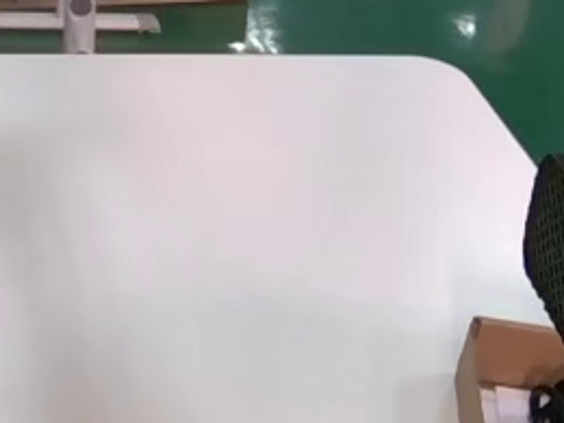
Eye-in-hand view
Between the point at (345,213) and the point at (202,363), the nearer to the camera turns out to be the point at (202,363).
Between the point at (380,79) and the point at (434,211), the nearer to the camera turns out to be the point at (434,211).
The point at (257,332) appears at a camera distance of 636 millimetres.
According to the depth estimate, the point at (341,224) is 727 millimetres from the camera.
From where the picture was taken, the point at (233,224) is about 718 millimetres away.
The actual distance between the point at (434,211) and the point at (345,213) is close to 69 millimetres.
